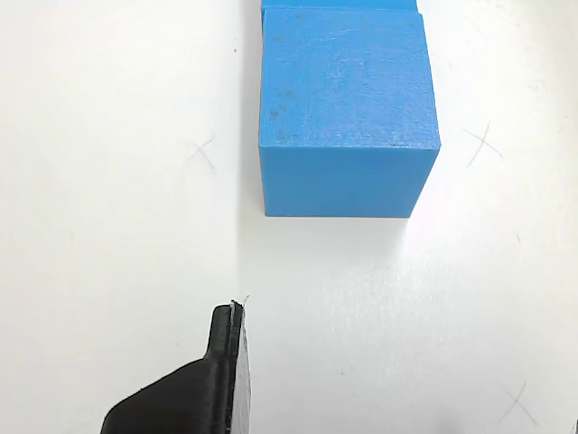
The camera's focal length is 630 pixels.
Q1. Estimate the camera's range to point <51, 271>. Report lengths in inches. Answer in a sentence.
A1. Looking through the camera, point <51, 271> is about 8.2 inches away.

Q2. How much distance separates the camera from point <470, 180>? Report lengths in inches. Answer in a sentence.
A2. In this image, the depth of point <470, 180> is roughly 8.9 inches.

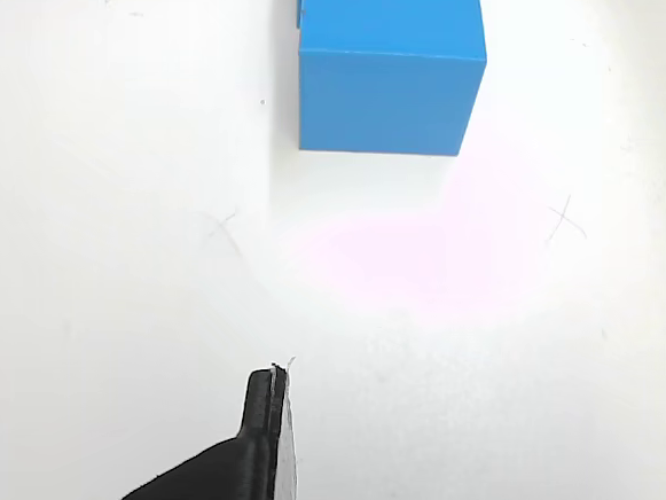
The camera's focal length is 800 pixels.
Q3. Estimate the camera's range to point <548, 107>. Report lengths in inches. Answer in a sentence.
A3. Looking through the camera, point <548, 107> is about 10.5 inches away.

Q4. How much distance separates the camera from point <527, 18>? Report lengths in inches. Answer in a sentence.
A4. In this image, the depth of point <527, 18> is roughly 11.1 inches.

